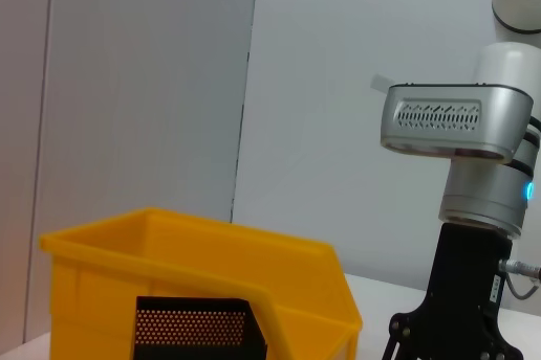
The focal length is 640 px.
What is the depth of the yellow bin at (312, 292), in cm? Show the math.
Actual size ≈ 23.1 cm
Opposite edges: (51, 295), (350, 295)
Size in the image = 350 − 51 = 299 px
Depth = focal length × actual size / size in the image = 640 × 23.1 / 299 = 49.4 cm
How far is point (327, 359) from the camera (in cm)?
45.8
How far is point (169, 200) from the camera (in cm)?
76.4
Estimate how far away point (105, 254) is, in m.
0.449
